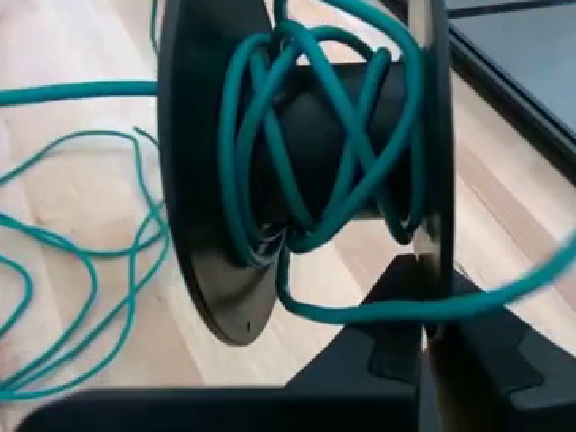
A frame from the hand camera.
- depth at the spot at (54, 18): 39.5 centimeters.
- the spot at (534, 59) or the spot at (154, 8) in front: The spot at (154, 8).
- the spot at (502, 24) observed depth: 205.4 centimeters.
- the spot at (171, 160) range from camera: 8.6 centimeters.
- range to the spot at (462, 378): 7.2 centimeters.
